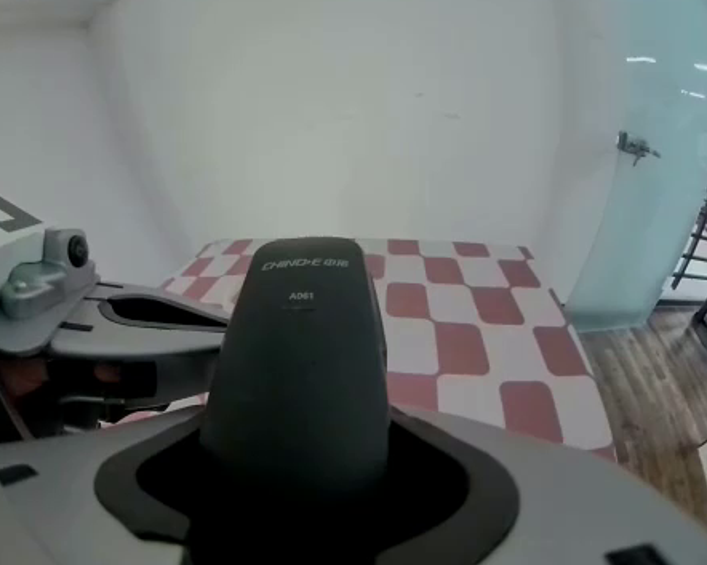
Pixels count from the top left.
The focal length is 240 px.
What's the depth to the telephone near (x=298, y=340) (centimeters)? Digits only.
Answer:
9.2
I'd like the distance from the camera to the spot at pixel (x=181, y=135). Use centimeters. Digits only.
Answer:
87.7
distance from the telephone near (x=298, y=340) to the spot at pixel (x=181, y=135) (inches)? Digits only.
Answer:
52.8
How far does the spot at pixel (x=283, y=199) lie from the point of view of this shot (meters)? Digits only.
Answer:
1.068
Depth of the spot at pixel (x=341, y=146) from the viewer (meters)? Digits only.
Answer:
0.911
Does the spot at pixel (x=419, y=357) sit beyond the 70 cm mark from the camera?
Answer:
No
